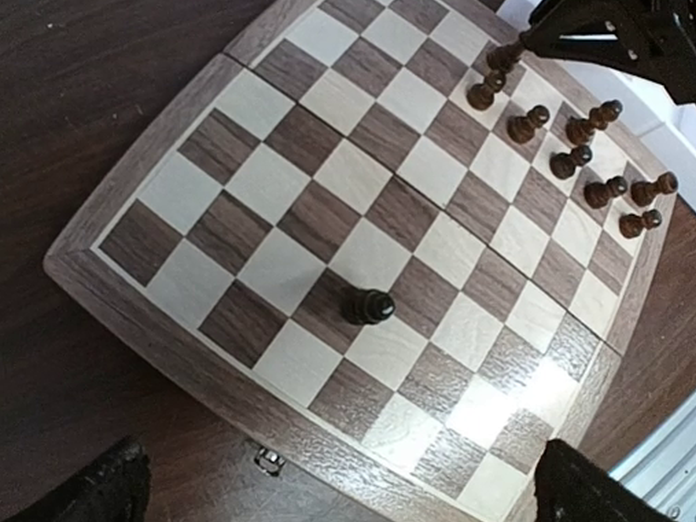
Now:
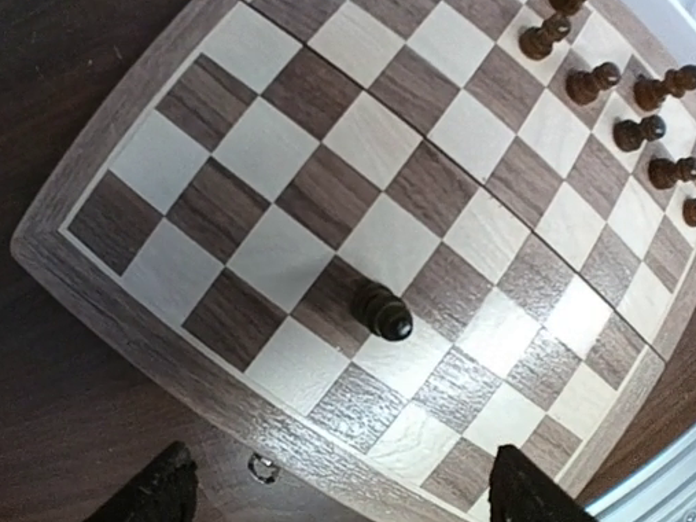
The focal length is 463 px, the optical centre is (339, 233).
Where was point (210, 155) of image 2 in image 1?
[223, 188]
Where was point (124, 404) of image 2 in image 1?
[137, 412]
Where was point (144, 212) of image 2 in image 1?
[167, 233]
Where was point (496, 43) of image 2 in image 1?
[448, 98]
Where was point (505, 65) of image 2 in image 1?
[456, 115]
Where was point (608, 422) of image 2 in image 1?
[576, 411]
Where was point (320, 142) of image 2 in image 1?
[311, 178]
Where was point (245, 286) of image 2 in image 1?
[252, 294]
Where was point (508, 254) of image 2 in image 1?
[469, 265]
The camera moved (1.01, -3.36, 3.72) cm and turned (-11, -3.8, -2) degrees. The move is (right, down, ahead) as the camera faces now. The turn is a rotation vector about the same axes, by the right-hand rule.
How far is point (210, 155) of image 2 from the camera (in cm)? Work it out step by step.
In image 1: (223, 188)
Lens distortion: small
With the camera's turn undone = (223, 188) rotated by (11, 3.8, 2) degrees = (255, 93)
Shift in y = 93 − 155 = -62 px
Pixels from centre = 93 − 233 = -140 px
Depth = (focal length × move down − pixels from centre × move ahead) / shift = (463 × (-3.36) − (-140) × 3.72) / (-62) = (-1555.68 − (-520.8)) / (-62) = -1034.88 / (-62) = 16.7 cm
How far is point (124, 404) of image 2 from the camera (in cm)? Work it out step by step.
In image 1: (137, 412)
Lens distortion: too large to triangulate
Depth by eye ≈ 18.8 cm
